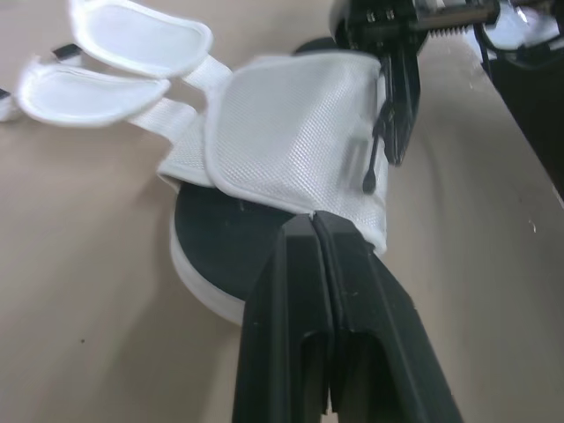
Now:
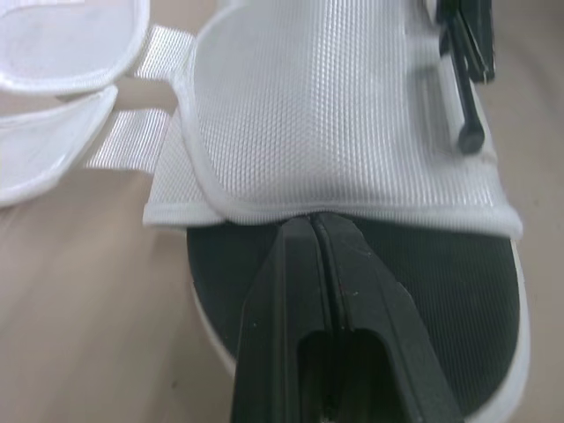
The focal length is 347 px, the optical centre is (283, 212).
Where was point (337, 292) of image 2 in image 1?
on the gripper
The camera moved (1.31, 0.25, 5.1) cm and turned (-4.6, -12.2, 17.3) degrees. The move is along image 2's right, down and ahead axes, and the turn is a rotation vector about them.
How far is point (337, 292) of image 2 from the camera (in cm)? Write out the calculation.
In image 1: it moves with the camera, so can't triangulate
Estimated depth ≈ 6.2 cm
